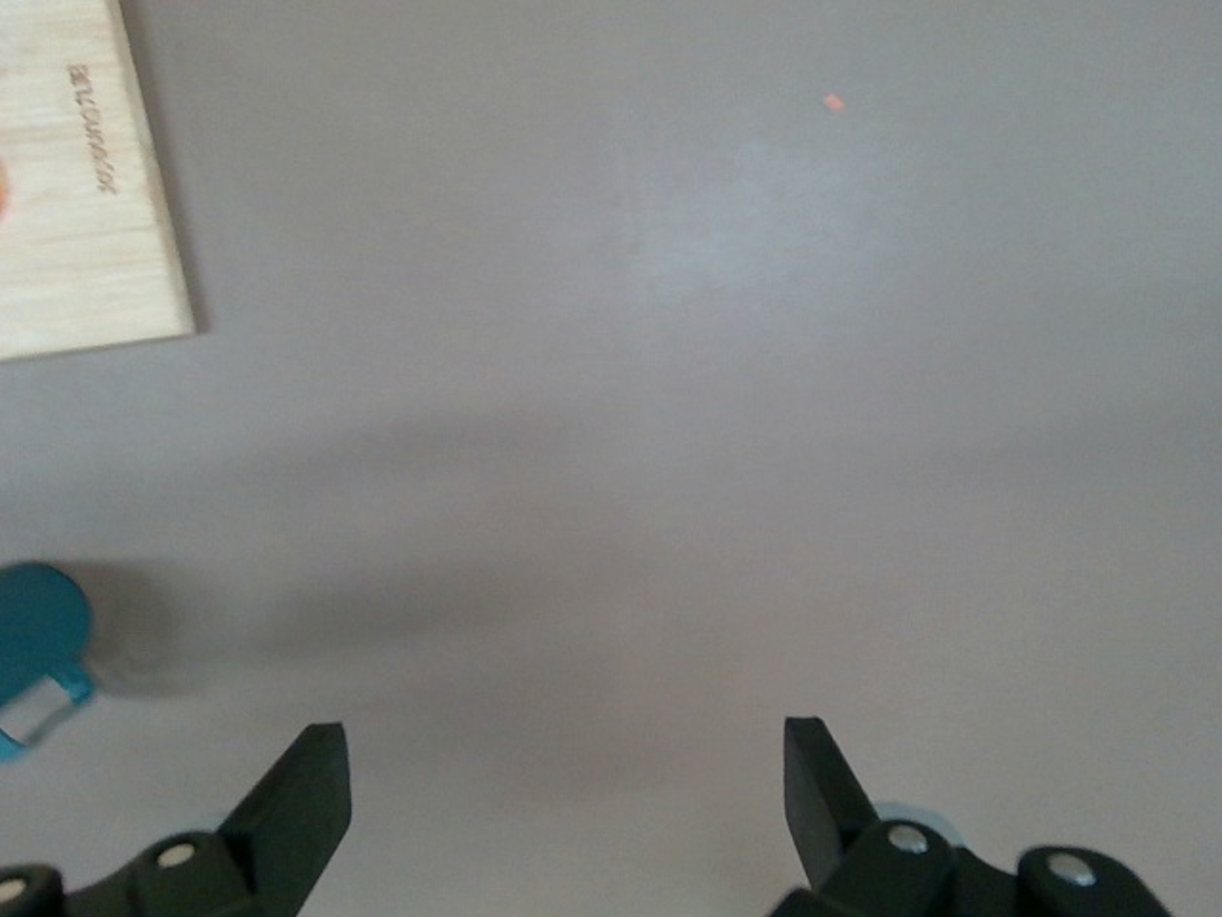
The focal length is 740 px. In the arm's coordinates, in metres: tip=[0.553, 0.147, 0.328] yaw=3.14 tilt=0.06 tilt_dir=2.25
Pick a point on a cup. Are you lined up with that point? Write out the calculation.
Cup: pixel (39, 646)
Going straight down, the gripper lands at: (574, 469)
Offset right in the picture ≈ -0.322 m
Offset up in the picture ≈ -0.090 m
Picture right, in the arm's axes = (cos(yaw), sin(yaw)) = (cos(3.14), sin(3.14)) = (-1.000, 0.002)
Picture up, in the arm's axes = (-sin(yaw), cos(yaw)) = (-0.002, -1.000)
Move = offset right × picture right + offset up × picture up = -0.322 × (-1.000, 0.002) + (-0.090) × (-0.002, -1.000) = (0.322, 0.089) m
New position = tip + move = (0.553, 0.147) + (0.322, 0.089) = (0.875, 0.236) m
Length of the move = √(0.322² + 0.089²) = 0.334 m
Lined up (within 0.02 m)? 0.334 ≥ 0.02, so no
